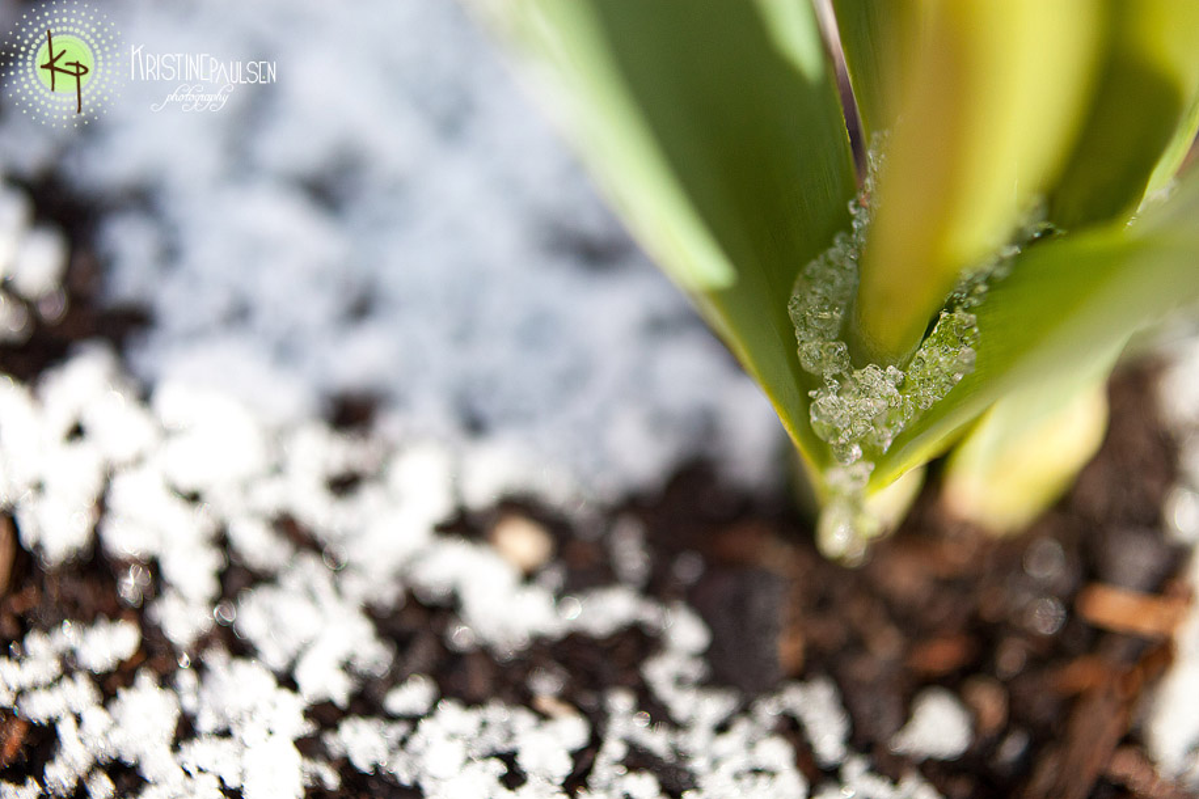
> Out of the spot at 288,600 and the spot at 608,283, which is closer in?
The spot at 288,600.
> Out of the spot at 612,341 and the green leaf at 1027,448, which is closer in?
The green leaf at 1027,448.
> Give me the direct distance from the green leaf at 1027,448 to the spot at 551,409.
6.7 centimetres.
> Depth to the wood chip at 1131,611, please.
14.4 centimetres.
> How far is the wood chip at 1131,611 located from the spot at 612,341?
8.6 centimetres.
> is the spot at 551,409 closer than 25 centimetres to the camera
Return a boolean.
True
